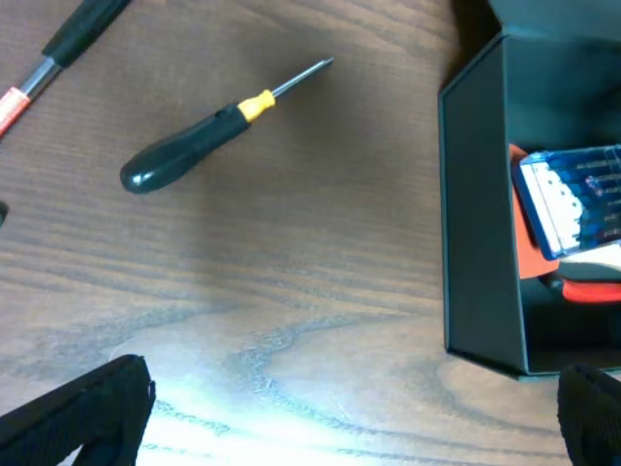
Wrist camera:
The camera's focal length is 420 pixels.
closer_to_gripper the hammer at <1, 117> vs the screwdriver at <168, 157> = the screwdriver
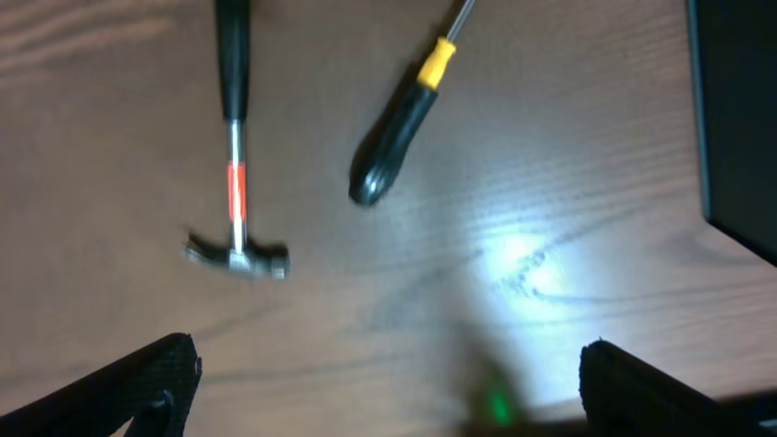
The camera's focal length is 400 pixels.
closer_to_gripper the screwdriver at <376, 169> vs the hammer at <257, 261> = the screwdriver
